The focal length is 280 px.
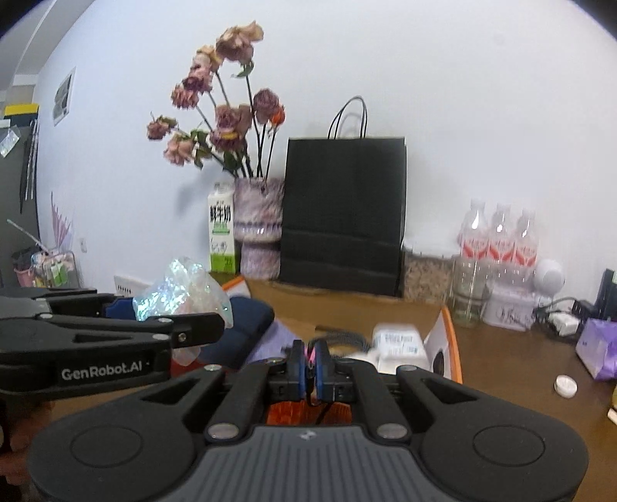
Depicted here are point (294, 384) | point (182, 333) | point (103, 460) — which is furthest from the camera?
point (182, 333)

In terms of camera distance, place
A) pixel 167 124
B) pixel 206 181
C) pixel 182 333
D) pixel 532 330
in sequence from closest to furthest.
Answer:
pixel 182 333, pixel 532 330, pixel 167 124, pixel 206 181

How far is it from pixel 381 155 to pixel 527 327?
43.7 cm

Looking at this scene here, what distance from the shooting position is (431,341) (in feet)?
1.212

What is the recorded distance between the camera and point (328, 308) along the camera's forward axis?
1.449ft

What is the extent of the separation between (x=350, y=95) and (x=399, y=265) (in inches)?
16.08

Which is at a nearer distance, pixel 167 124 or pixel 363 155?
pixel 363 155

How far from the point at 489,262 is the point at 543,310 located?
0.176 m

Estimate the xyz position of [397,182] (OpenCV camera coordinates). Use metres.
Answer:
(0.161, -0.176, 0.488)

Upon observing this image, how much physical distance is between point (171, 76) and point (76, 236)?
1141 millimetres

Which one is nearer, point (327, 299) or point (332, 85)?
point (327, 299)

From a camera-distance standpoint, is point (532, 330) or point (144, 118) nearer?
point (532, 330)

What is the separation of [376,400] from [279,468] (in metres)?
0.035

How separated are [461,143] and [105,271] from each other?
5.128ft

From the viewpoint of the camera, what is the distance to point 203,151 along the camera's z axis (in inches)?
23.05

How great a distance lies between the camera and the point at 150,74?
768mm

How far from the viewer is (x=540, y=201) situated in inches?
18.35

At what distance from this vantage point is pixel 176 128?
0.601 metres

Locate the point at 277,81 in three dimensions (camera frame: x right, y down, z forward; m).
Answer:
(-0.082, -0.516, 0.618)

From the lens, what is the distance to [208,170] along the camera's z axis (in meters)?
0.789

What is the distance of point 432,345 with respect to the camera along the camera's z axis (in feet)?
1.179

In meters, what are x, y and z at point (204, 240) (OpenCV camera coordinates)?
(-0.329, -0.122, 0.862)

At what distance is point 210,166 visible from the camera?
78.3cm
